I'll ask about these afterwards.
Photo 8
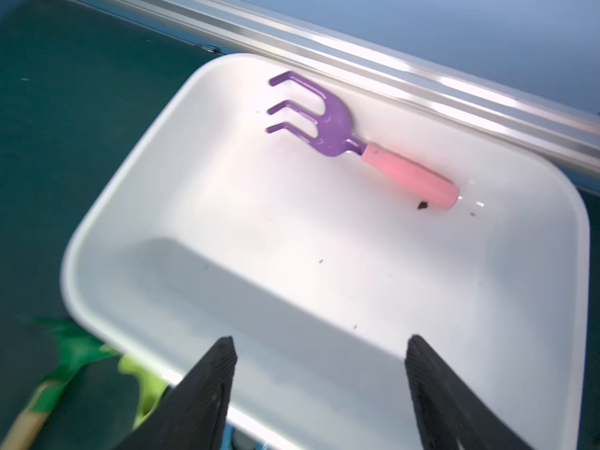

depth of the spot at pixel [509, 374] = 0.190 meters
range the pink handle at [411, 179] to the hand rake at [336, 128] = 0.088 meters
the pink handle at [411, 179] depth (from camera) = 0.243 meters
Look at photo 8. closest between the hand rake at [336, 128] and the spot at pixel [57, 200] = the hand rake at [336, 128]
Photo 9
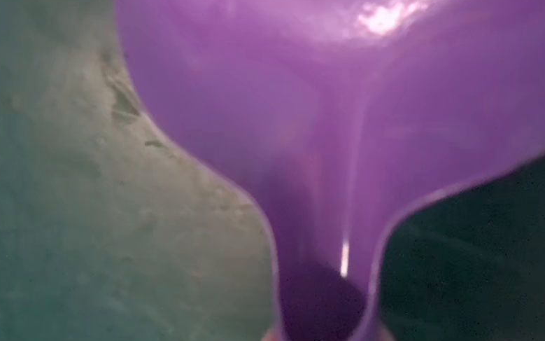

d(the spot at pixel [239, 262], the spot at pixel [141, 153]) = 0.033 meters
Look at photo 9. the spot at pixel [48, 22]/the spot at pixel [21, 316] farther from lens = the spot at pixel [21, 316]
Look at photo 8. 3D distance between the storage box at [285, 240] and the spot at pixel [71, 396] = 0.227 meters
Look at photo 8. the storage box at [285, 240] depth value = 0.262 meters
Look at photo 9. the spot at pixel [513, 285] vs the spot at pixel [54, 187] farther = the spot at pixel [54, 187]
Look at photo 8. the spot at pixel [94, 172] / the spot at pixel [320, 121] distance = 0.274 meters
